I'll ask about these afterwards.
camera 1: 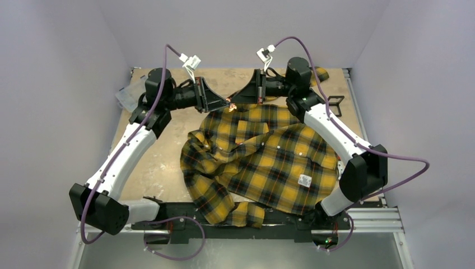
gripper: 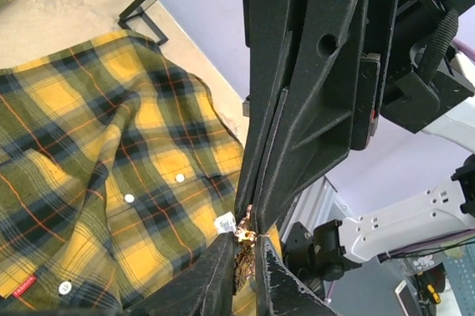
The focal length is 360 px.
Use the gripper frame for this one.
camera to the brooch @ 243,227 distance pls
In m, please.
0.140
